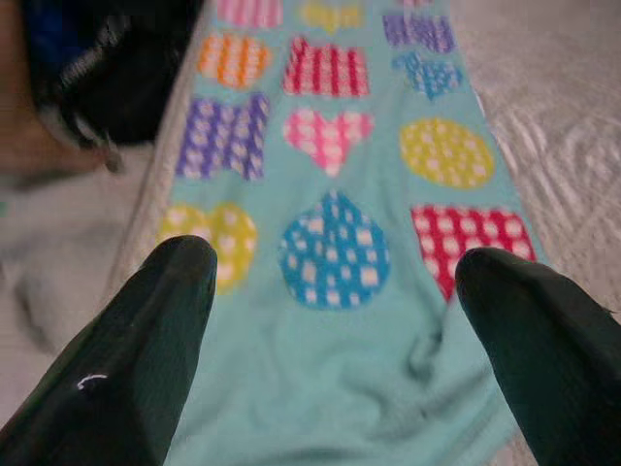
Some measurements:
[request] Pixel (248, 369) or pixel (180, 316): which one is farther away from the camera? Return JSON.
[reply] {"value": "pixel (248, 369)"}
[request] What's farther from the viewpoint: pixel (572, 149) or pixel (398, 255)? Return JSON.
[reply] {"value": "pixel (572, 149)"}
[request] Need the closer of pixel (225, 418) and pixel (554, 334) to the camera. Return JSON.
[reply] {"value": "pixel (554, 334)"}
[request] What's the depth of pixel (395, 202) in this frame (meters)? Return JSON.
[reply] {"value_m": 0.468}
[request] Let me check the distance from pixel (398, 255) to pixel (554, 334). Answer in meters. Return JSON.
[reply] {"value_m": 0.358}
